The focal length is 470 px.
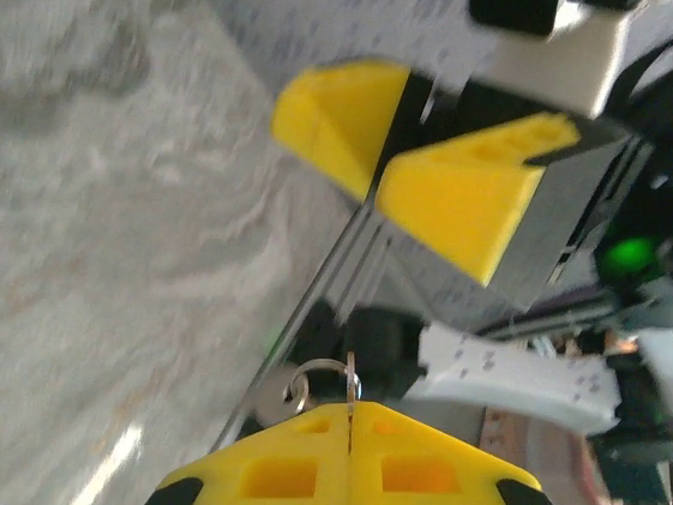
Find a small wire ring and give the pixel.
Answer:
(305, 389)

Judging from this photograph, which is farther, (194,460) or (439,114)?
(194,460)

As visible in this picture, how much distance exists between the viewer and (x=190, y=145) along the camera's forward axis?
0.497m

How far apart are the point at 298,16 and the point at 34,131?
37.8 cm

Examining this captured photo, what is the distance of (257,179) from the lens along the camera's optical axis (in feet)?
1.850

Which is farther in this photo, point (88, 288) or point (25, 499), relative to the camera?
point (88, 288)

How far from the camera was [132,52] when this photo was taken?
18.64 inches

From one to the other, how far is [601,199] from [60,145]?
0.398 meters

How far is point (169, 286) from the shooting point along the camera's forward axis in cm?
42.8

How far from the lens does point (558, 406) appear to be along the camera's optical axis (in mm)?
418

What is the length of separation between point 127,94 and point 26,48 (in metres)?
0.087

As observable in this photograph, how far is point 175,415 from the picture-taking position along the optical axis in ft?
1.295

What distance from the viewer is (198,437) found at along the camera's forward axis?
1.327ft

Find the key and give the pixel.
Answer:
(350, 382)

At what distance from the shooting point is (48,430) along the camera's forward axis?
0.320 meters

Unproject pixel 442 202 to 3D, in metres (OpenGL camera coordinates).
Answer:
(0.027, 0.013, -0.122)

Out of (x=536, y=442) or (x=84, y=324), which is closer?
(x=84, y=324)

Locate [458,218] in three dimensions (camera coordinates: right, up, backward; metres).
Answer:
(0.032, 0.009, -0.123)

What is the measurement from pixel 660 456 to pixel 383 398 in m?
0.254
